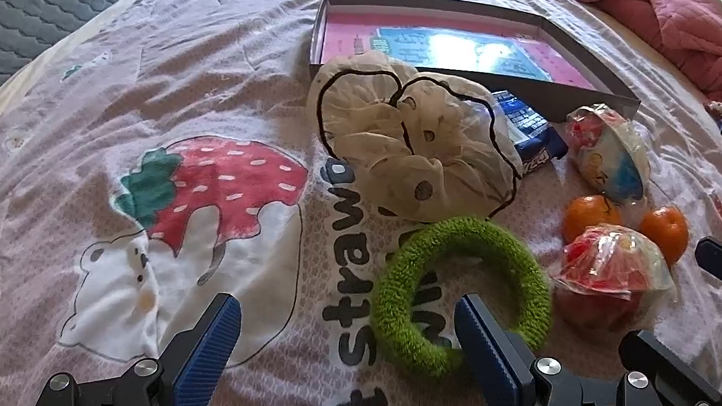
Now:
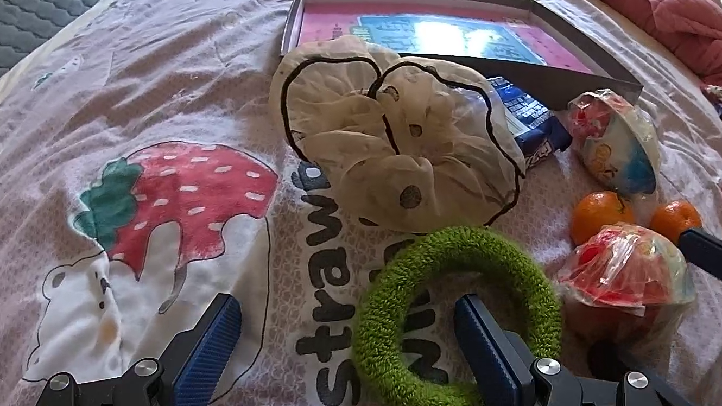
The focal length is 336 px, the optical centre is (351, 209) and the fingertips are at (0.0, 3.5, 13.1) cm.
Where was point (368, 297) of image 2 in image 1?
[385, 271]
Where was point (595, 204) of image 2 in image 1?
[583, 206]
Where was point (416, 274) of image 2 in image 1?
[426, 253]
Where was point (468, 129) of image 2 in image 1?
[474, 137]
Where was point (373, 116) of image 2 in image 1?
[393, 122]
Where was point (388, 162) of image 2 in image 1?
[405, 161]
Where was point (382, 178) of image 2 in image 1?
[400, 175]
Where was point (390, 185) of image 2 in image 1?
[406, 182]
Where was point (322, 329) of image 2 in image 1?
[344, 300]
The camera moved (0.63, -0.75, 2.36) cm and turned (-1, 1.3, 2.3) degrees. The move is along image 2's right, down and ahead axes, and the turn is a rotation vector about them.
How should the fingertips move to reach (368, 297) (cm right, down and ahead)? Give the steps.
Same point in image 1: (385, 271)
Lens distortion: small
With the camera's turn undone = (385, 271) rotated by (1, -1.3, -2.3) degrees = (380, 264)
Shift in y = 264 - 297 = -33 px
Pixels from centre = 264 - 209 = 55 px
Depth = (focal length × move down - pixels from centre × move ahead) / shift = (336 × (-0.75) - 55 × 2.36) / (-33) = (-252 - 129.8) / (-33) = -381.8 / (-33) = 11.6 cm
Right of the camera = (x - centre x) × depth / focal length = (368 - 351) × 11.6 / 336 = 0.6 cm
Down from the camera = (y - centre y) × depth / focal length = (297 - 209) × 11.6 / 336 = 3.0 cm
From the fingertips = (right, down, depth) - fingertips = (0.6, 3.0, 11.6) - (0.0, 3.5, 13.1) = (0.6, -0.5, -1.5) cm
Would the fingertips close on that exact spot? yes
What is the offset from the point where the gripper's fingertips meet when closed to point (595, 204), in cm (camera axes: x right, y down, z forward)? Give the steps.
Same point in image 1: (583, 206)
Lens distortion: too large to triangulate
Depth by eye ≈ 13.1 cm
Right of the camera ≈ 11.8 cm
Down from the camera ≈ -0.2 cm
From the fingertips = (right, down, depth) - fingertips = (11.8, -0.2, 13.1) - (0.0, 3.5, 13.1) = (11.8, -3.7, 0.0) cm
Would the fingertips close on that exact spot? no
